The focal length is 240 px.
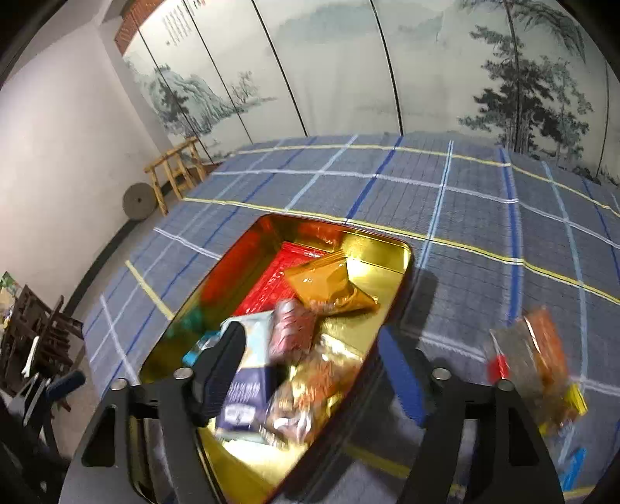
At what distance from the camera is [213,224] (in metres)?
0.393

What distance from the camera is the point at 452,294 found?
191mm

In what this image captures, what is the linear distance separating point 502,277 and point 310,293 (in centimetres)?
19.0

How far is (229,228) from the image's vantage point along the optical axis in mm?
367

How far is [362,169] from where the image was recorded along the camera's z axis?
0.366m

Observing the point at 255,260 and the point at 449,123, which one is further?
the point at 449,123

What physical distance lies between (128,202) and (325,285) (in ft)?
10.130

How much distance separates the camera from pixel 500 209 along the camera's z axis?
229mm

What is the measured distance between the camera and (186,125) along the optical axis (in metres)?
1.468

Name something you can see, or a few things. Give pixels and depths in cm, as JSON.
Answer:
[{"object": "orange pack", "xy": [329, 285], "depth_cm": 19.7}, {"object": "pink-and-white packet", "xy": [288, 330], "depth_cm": 18.4}, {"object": "blue cracker box", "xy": [248, 383], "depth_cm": 17.2}]

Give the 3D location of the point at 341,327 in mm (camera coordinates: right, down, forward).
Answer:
(27, 58, 205)

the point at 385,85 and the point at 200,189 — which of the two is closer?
the point at 200,189

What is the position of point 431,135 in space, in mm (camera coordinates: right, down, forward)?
(491, -519, 781)

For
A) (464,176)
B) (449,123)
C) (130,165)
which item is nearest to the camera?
(464,176)

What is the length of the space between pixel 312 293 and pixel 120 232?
3187 mm

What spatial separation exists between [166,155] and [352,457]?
1.513 m

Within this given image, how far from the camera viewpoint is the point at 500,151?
1.002ft

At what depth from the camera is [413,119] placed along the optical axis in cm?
77.7
